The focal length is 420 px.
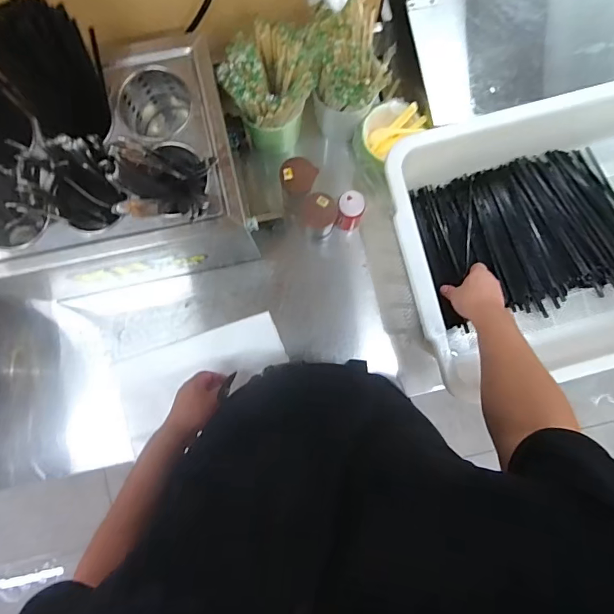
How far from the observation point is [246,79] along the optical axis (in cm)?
61.5

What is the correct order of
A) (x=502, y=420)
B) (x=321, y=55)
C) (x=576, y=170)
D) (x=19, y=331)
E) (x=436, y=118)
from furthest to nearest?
1. (x=19, y=331)
2. (x=576, y=170)
3. (x=436, y=118)
4. (x=321, y=55)
5. (x=502, y=420)

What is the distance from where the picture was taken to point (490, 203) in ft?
2.580

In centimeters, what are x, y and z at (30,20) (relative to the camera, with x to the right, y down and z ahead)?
(-31.9, -33.0, 50.4)

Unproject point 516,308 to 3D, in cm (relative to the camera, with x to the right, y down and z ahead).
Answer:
(38.7, 0.3, 77.7)

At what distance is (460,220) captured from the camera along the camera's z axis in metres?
0.774

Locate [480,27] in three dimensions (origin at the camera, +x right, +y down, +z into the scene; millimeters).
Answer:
(300, -481, 744)

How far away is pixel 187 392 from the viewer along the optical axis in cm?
66.1

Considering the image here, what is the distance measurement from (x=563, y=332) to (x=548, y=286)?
10.0 centimetres

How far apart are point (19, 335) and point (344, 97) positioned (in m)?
0.824

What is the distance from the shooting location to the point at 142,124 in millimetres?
680

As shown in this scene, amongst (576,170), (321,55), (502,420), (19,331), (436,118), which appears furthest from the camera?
(19,331)

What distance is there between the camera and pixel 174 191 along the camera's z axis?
0.652m

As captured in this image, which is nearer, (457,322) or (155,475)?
(155,475)

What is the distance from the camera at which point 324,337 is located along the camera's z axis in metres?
0.802

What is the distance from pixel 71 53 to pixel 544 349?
883 mm

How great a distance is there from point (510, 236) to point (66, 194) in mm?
732

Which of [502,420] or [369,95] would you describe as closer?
[502,420]

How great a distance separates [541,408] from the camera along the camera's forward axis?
1.550 ft

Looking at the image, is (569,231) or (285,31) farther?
(569,231)

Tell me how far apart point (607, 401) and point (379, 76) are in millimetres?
1550

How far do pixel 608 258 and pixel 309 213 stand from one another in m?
0.552

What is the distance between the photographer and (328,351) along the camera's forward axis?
0.794 metres
